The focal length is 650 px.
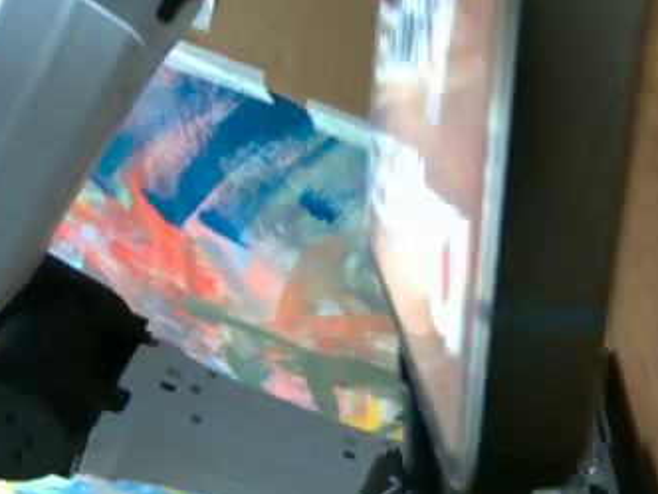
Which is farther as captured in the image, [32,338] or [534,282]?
[32,338]

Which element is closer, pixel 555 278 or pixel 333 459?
pixel 555 278

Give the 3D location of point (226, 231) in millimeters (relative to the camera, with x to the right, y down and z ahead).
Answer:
(-151, -24, 1010)

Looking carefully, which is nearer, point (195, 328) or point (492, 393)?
point (492, 393)

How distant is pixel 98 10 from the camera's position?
23.4 cm

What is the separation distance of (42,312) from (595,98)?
0.34 meters

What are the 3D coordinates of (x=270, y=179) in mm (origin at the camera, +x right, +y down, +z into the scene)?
(-80, -96, 941)

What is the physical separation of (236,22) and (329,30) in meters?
0.12

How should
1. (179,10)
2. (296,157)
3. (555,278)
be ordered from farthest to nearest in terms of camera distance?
1. (296,157)
2. (179,10)
3. (555,278)

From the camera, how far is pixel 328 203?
950 millimetres

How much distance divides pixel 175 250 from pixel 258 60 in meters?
0.36

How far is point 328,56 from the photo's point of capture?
815 millimetres

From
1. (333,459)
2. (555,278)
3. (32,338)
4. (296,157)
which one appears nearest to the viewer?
(555,278)

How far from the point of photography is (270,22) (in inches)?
31.88

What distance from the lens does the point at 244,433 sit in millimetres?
345

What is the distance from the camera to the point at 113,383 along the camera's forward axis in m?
0.34

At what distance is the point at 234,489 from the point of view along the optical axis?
0.34m

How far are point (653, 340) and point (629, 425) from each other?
7.1 cm

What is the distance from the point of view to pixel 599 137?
0.117ft

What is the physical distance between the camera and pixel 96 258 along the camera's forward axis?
1094 mm

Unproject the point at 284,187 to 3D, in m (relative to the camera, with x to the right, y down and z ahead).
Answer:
(-0.060, -0.086, 0.946)

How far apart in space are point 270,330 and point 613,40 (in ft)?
3.60

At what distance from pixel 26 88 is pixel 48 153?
1.08 inches
